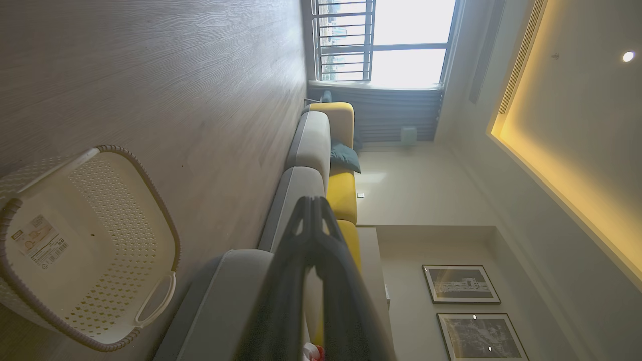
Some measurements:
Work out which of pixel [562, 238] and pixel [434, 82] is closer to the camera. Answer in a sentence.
Comparing how far pixel [562, 238] and pixel [434, 82] are from the camera, the nearer is pixel [562, 238].
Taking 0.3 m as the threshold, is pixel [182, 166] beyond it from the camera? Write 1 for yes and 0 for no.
1
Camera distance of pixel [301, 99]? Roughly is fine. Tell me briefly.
The camera sees pixel [301, 99] at a depth of 2.9 m.
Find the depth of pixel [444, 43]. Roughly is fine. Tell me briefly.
The scene depth at pixel [444, 43] is 3.5 m.
